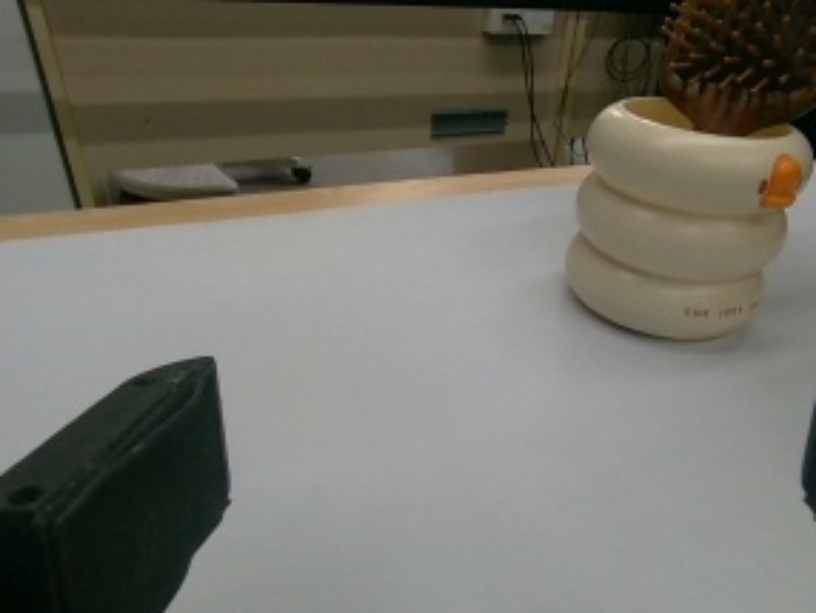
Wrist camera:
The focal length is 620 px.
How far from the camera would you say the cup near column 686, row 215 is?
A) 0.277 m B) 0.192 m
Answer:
A
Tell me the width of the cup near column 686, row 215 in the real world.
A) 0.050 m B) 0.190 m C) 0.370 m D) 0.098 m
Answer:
D
